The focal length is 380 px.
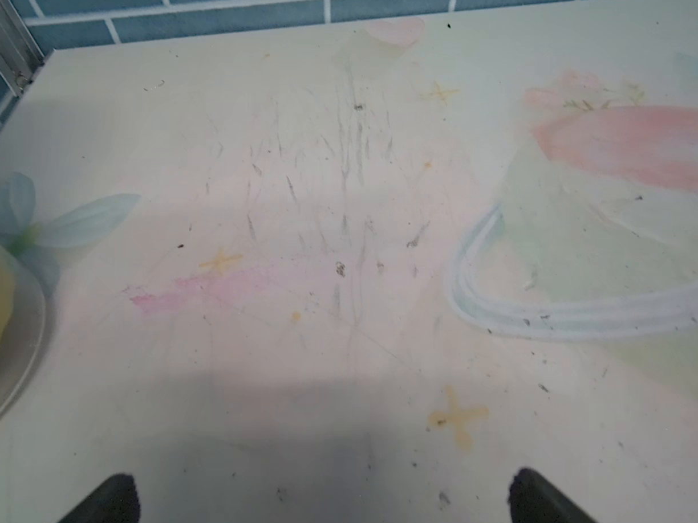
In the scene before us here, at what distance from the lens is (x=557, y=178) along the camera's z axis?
0.23 metres

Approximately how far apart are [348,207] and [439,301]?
0.07 m

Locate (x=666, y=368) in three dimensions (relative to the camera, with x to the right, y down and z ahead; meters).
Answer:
(0.134, 0.042, 0.173)

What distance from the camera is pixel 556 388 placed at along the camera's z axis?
168mm

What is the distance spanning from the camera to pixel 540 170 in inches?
9.34

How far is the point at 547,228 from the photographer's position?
213 mm

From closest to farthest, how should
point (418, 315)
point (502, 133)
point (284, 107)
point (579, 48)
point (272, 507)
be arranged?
point (272, 507) < point (418, 315) < point (502, 133) < point (284, 107) < point (579, 48)

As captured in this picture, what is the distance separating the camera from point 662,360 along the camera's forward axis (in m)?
0.17

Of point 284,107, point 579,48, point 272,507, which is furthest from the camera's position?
point 579,48

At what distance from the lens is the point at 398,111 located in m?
0.27

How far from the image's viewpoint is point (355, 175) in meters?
0.24

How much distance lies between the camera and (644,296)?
191 millimetres

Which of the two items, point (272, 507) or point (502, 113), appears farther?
point (502, 113)

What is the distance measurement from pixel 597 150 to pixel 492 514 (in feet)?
0.68

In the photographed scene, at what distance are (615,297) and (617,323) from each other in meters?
0.01

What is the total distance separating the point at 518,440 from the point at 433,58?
0.27 m

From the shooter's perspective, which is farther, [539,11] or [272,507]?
[539,11]

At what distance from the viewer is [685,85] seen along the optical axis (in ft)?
0.94

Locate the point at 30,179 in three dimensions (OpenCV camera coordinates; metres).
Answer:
(-0.218, -0.053, 0.247)

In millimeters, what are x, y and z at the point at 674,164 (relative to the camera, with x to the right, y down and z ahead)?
(191, -54, 238)

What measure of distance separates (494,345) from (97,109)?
326 mm

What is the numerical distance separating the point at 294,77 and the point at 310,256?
0.565 ft

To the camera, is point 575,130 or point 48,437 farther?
point 575,130
